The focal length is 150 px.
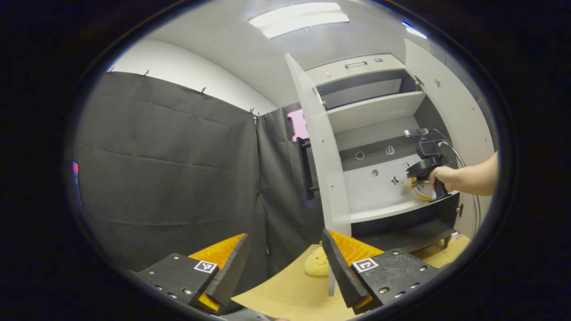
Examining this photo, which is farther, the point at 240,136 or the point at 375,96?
the point at 240,136

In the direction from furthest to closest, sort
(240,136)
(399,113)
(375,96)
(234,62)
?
1. (234,62)
2. (240,136)
3. (375,96)
4. (399,113)

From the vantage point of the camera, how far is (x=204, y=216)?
2.424ft

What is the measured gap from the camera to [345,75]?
0.499 m

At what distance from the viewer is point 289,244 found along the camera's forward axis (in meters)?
1.001

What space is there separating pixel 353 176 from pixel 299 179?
0.491m

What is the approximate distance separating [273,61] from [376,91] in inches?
80.91

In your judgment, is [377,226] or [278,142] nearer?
[377,226]

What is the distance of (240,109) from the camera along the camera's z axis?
137.3 cm

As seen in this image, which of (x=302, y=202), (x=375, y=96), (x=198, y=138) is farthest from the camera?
(x=302, y=202)

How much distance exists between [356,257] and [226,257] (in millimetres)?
108

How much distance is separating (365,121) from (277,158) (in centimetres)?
80.7

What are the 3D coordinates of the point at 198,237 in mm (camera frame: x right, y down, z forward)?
(-534, 531, 647)

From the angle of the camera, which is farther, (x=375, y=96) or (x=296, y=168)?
(x=296, y=168)

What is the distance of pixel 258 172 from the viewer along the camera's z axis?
4.183 ft

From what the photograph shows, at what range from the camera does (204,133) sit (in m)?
0.916

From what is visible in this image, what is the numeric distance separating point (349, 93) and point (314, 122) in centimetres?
56.3

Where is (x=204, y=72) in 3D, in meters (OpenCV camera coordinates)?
(-1.151, -1.448, 1.397)

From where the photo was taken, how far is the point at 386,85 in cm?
51.5

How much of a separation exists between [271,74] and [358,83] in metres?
2.242

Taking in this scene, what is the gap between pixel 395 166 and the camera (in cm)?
57.0

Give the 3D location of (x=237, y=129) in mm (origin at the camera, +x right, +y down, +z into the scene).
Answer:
(-439, -339, 1228)

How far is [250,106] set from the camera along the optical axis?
2.206 metres
